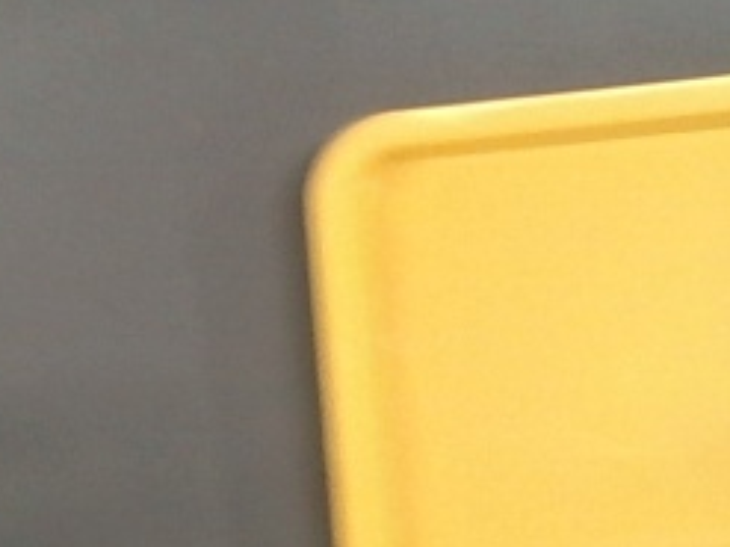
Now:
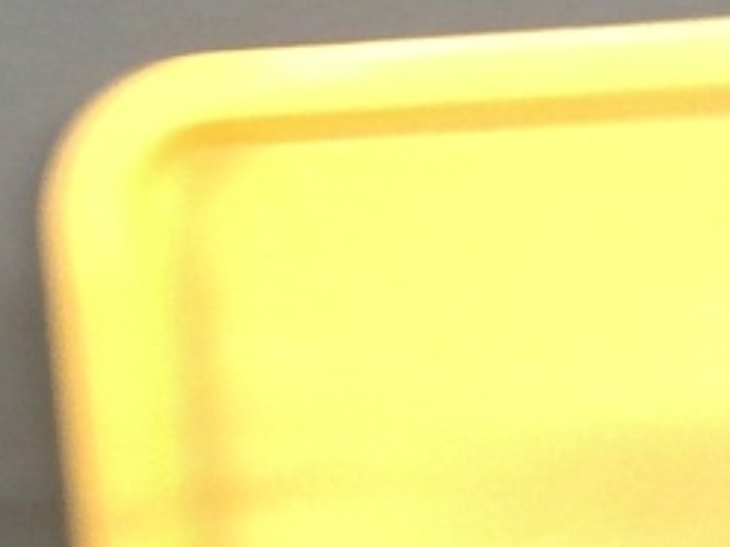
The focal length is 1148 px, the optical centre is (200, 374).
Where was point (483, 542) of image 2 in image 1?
[552, 393]
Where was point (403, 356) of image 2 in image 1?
[500, 281]
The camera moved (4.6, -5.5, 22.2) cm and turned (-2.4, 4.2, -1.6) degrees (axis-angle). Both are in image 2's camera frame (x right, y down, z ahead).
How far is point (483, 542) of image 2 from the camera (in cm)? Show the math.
Match in image 1: (552, 393)
Lens distortion: small
Corrected for the turn = (552, 393) rotated by (2.4, -4.2, 1.6) degrees = (462, 353)
Parallax in y = 353 − 542 = -189 px
Pixels from centre = 353 − 374 = -21 px
Depth = (focal length × move down − pixels from centre × move ahead) ÷ parallax = (1148 × (-5.5) − (-21) × 22.2) ÷ (-189) = (-6314 − (-466.2)) ÷ (-189) = -5847.8 ÷ (-189) = 30.9 cm
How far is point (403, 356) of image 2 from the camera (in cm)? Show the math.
Match in image 1: (500, 281)
Lens distortion: small
Corrected for the turn = (500, 281) rotated by (2.4, -4.2, 1.6) degrees = (416, 241)
Parallax in y = 241 − 356 = -115 px
Pixels from centre = 241 − 374 = -133 px
Depth = (focal length × move down − pixels from centre × move ahead) ÷ parallax = (1148 × (-5.5) − (-133) × 22.2) ÷ (-115) = (-6314 − (-2952.6)) ÷ (-115) = -3361.4 ÷ (-115) = 29.2 cm
